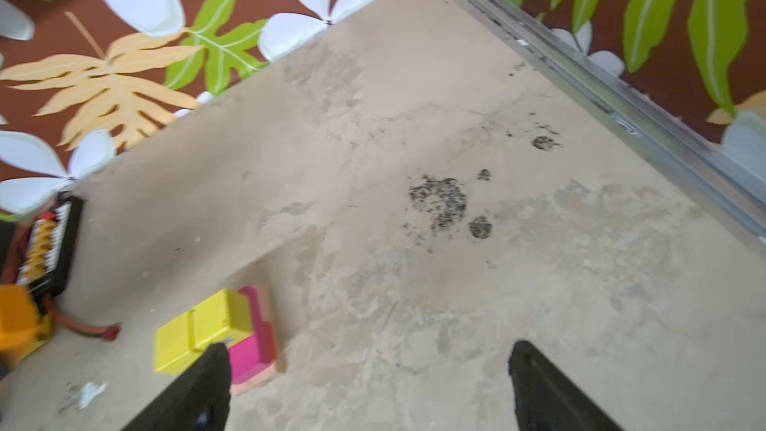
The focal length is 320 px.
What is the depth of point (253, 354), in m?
0.238
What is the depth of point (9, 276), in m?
0.412
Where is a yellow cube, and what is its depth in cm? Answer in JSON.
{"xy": [223, 313], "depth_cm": 22.8}
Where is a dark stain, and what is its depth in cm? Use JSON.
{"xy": [440, 198], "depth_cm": 29.9}
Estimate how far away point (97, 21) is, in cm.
41.9
